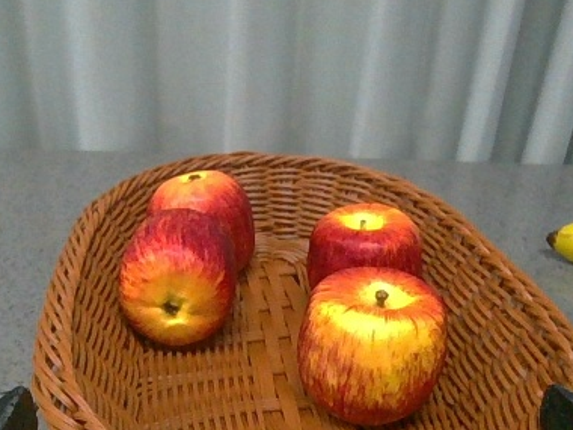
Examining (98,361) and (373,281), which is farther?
(373,281)

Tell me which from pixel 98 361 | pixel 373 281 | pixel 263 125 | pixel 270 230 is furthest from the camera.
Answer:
pixel 263 125

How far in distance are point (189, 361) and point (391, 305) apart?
0.376 ft

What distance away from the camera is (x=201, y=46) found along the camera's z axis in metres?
0.647

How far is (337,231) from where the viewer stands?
13.68 inches

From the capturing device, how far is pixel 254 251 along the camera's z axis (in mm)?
441

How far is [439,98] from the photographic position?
0.694 meters

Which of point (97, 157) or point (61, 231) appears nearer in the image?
point (61, 231)

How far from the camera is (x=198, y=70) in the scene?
65.8 cm

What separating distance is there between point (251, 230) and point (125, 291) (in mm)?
112

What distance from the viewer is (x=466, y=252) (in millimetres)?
363

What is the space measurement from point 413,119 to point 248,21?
0.711 ft

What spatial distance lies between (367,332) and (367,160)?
449mm

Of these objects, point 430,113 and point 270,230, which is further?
point 430,113

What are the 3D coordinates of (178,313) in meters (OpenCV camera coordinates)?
(-0.057, 0.052, 0.310)

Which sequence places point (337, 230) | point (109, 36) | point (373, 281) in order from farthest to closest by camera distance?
point (109, 36), point (337, 230), point (373, 281)

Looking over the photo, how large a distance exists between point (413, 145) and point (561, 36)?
17.9 centimetres

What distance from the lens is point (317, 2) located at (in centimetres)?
64.8

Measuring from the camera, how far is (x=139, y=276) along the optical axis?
30.6 centimetres

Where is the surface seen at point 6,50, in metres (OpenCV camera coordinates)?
(-0.300, -0.177, 0.634)

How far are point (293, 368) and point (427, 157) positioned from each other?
453mm

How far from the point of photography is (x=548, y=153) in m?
0.711

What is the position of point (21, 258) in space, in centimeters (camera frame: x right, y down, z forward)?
(-19.7, 3.2, 42.9)
